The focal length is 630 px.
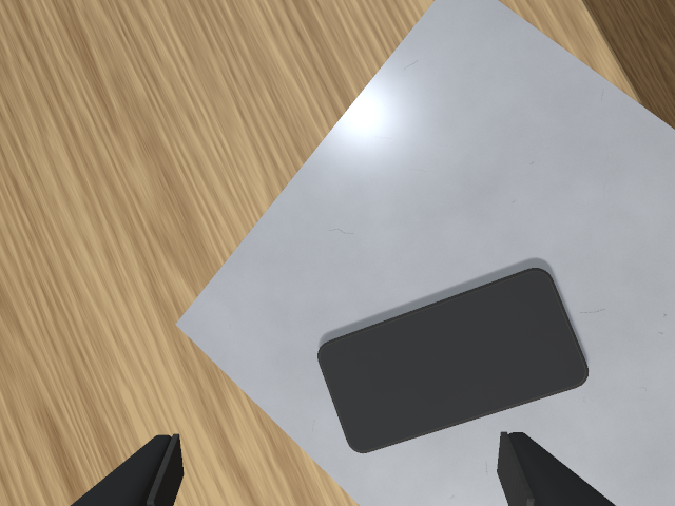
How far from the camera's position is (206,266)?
40.6cm

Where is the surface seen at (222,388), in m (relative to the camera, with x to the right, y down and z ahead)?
(-0.074, 0.086, 0.402)

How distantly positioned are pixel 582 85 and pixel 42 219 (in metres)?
0.36

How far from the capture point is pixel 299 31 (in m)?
0.39

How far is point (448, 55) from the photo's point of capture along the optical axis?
368 mm

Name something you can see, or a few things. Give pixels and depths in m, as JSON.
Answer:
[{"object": "phone", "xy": [452, 362], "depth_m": 0.358}]

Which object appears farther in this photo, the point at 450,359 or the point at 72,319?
the point at 72,319

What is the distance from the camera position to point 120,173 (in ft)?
1.38

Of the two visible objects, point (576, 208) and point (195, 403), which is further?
point (195, 403)

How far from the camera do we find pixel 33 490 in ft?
1.43

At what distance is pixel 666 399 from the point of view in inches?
13.31

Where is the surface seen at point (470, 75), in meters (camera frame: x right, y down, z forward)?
(0.077, -0.103, 0.365)

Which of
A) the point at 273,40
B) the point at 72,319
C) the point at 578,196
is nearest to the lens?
the point at 578,196

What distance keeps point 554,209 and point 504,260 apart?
40 mm

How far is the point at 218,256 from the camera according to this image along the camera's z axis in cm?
40.4

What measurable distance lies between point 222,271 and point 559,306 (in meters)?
0.20

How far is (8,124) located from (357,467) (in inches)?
13.14

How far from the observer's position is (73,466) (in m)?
0.43
